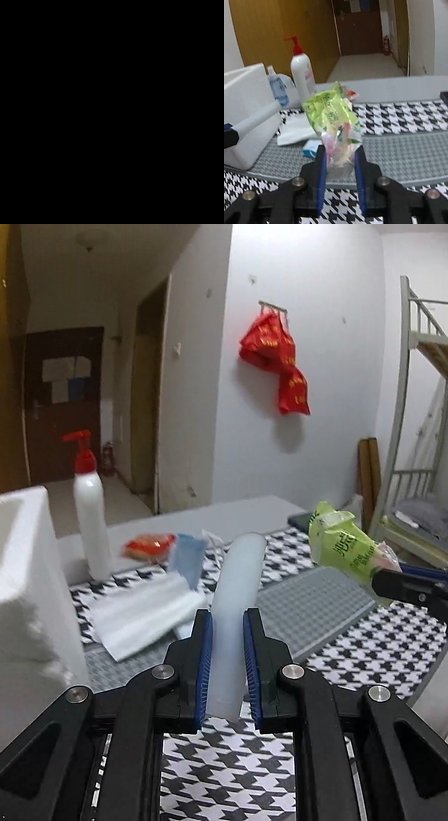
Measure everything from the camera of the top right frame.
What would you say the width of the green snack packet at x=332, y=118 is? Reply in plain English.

About 3.4 centimetres across.

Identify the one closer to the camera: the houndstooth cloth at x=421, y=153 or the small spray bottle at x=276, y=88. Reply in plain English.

The houndstooth cloth, by the look of it.

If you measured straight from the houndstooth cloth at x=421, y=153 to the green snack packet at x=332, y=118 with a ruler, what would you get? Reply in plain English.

Approximately 20.6 centimetres.

